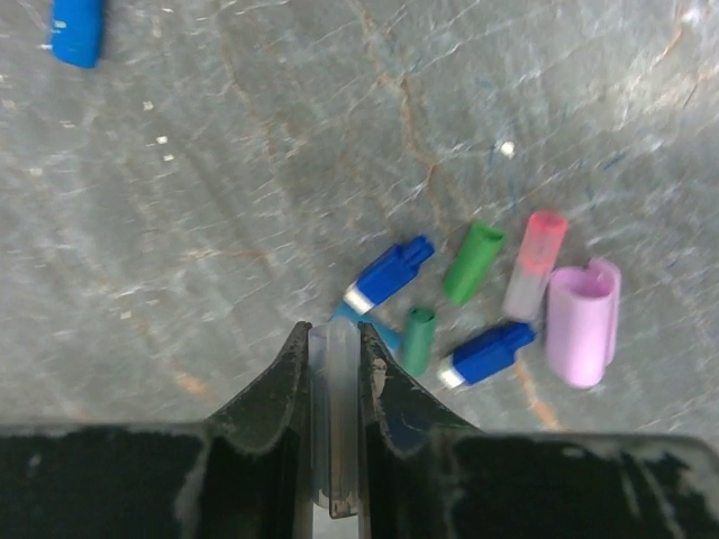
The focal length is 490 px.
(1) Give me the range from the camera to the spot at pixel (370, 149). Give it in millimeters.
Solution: roughly 175 millimeters
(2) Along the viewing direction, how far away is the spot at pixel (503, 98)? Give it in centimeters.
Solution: roughly 15.7 centimeters
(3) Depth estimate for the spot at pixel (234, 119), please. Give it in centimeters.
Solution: roughly 18.1 centimeters
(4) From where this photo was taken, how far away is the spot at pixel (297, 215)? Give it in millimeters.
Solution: roughly 195 millimeters
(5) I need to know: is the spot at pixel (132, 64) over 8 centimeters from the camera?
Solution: yes
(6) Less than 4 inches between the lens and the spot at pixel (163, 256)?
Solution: no
